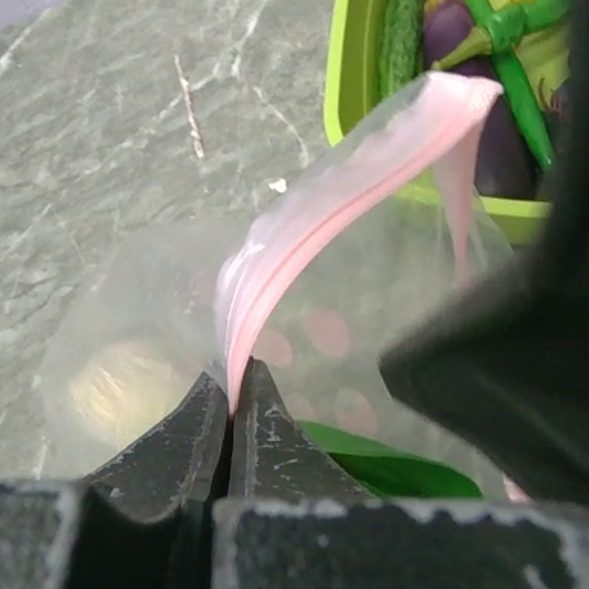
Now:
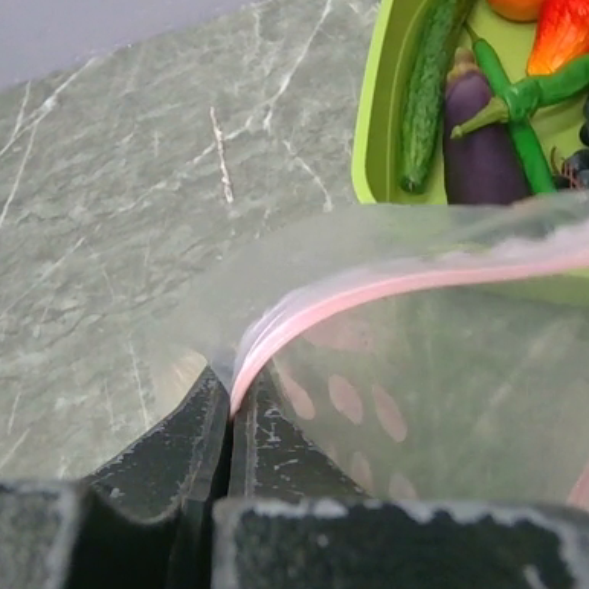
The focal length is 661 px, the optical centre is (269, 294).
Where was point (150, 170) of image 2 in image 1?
[115, 127]
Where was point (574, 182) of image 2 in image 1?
[563, 115]
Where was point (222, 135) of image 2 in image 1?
[188, 85]
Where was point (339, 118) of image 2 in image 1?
[311, 59]
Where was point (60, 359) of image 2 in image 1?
[33, 335]
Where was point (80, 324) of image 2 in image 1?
[52, 297]
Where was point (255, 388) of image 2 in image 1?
on the gripper
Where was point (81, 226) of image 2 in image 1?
[47, 193]
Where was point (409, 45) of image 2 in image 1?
out of view
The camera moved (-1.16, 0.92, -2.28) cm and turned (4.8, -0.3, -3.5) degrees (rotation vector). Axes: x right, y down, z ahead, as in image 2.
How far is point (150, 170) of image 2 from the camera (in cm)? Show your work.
Match in image 1: (115, 127)
Lens distortion: small
Corrected for the turn = (115, 127) rotated by (-4.8, 0.3, 3.5) degrees = (130, 176)
Shift in x = 130 − 150 = -20 px
Pixels from centre = 130 − 269 = -139 px
Depth = (focal length × move right − pixels from centre × move ahead) / shift = (661 × (-1.16) − (-139) × (-2.28)) / (-20) = (-766.76 − 316.92) / (-20) = -1083.68 / (-20) = 54.2 cm
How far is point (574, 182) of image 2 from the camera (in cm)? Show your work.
Match in image 1: (563, 115)
Lens distortion: small
Corrected for the turn = (563, 115) rotated by (-4.8, 0.3, 3.5) degrees = (570, 191)
Shift in y = 191 − 182 = 9 px, too small to triangulate
Estimated depth ≈ 39.3 cm
